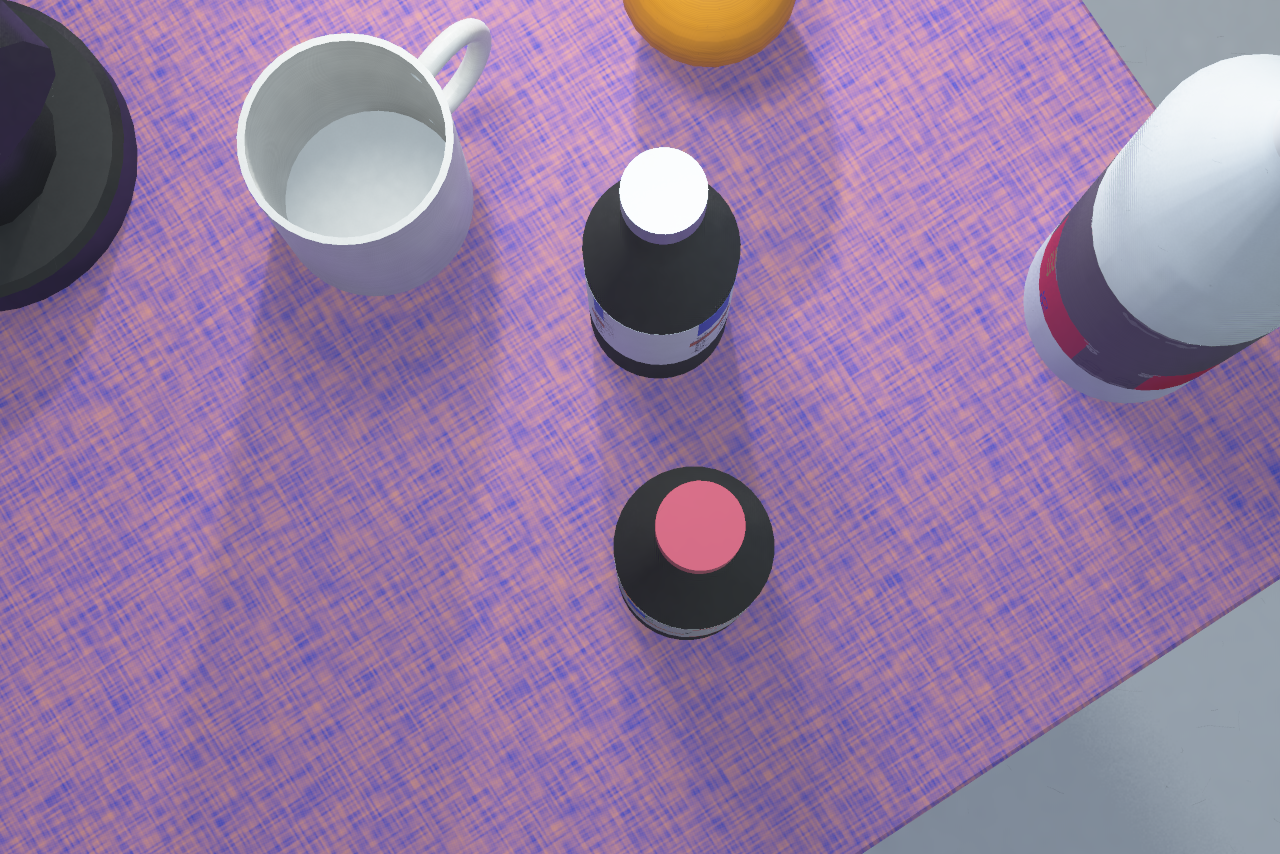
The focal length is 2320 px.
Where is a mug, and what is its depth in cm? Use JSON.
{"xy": [364, 156], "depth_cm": 101.6}
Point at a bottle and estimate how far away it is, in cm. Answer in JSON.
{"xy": [692, 552], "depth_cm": 76.7}
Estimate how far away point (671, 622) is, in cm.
85.5
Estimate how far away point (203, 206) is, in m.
1.017
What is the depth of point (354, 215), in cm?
101.3
